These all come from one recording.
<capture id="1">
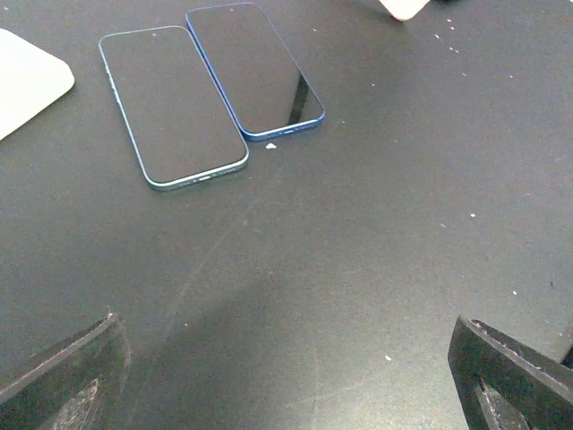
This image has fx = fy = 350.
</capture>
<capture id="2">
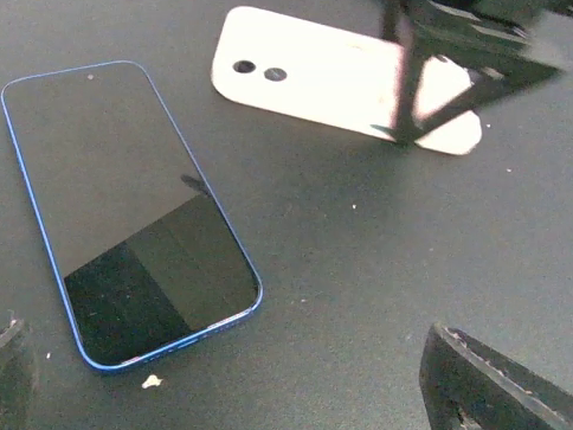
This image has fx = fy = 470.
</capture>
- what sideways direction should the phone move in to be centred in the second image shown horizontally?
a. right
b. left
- a
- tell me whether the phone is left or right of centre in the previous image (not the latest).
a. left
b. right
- a
